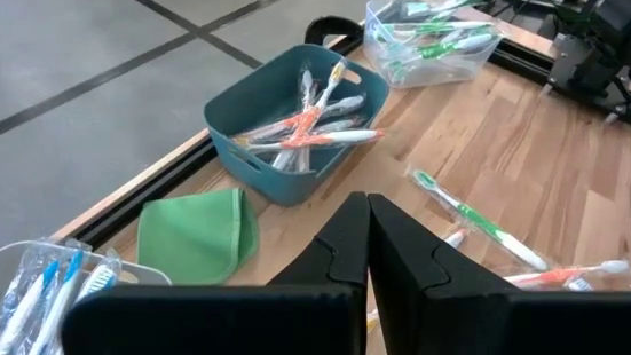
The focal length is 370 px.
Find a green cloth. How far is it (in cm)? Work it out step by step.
Location: (198, 228)
Endpoints: (138, 249), (257, 230)
Span in pixels = sqrt((257 - 138)^2 + (249 - 230)^2) = 121 px
Physical span: about 11.1 cm
Depth = focal length * physical span / span in pixels = 370 * 11.1 / 121 = 33.9 cm
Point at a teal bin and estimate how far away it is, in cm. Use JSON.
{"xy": [257, 101], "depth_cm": 46.1}
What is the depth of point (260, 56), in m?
2.037
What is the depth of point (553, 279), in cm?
38.4
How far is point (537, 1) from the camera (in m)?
2.430
